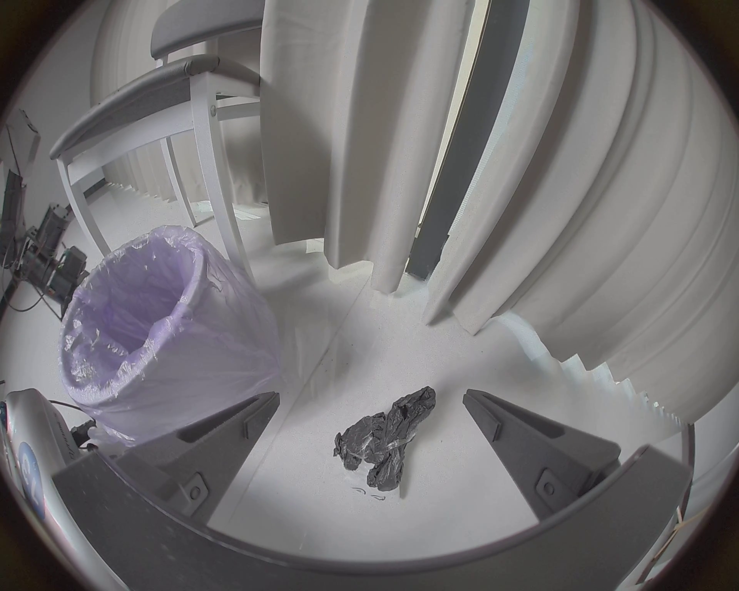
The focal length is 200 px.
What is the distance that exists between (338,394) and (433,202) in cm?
43.6

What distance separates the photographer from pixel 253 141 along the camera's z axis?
46.2cm

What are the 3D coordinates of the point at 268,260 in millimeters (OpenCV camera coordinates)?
(-276, -97, 506)

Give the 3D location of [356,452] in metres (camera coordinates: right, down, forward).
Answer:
(-0.015, 0.182, 0.196)

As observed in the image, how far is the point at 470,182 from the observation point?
1.125ft

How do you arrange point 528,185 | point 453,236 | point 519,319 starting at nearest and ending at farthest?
point 528,185 → point 453,236 → point 519,319

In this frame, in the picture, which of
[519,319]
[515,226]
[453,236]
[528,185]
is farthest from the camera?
[519,319]

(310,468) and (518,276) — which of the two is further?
(518,276)

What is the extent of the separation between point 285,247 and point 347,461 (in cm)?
54.0

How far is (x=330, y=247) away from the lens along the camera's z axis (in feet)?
1.491

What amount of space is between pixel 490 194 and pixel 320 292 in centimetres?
39.4

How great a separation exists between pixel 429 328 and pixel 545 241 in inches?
11.63

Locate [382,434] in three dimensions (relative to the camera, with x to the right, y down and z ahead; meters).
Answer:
(0.014, 0.153, 0.192)

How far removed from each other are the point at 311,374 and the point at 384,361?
0.141 meters

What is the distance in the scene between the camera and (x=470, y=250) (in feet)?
0.895

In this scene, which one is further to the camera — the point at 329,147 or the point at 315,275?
the point at 315,275

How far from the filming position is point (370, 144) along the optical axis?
0.291 metres

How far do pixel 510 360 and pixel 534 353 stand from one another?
0.340 ft

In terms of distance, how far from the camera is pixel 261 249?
527mm

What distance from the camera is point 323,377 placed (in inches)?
13.49

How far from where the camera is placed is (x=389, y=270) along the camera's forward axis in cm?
40.3

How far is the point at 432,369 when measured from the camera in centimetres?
38.2

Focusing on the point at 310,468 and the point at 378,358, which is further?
the point at 378,358
